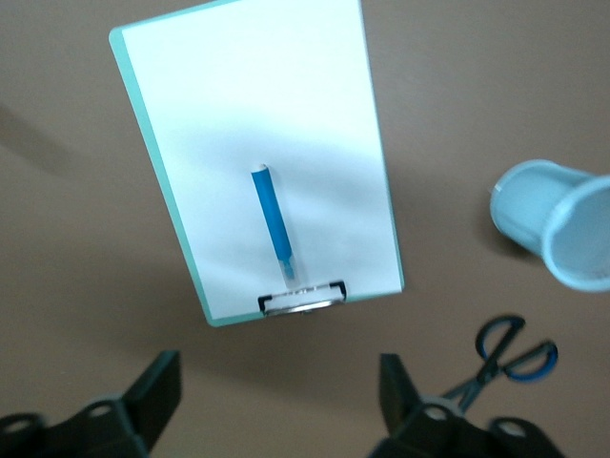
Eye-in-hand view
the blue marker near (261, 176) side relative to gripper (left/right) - left
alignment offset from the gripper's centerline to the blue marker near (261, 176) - left: 31mm / up: 89mm
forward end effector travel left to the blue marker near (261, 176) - 199mm
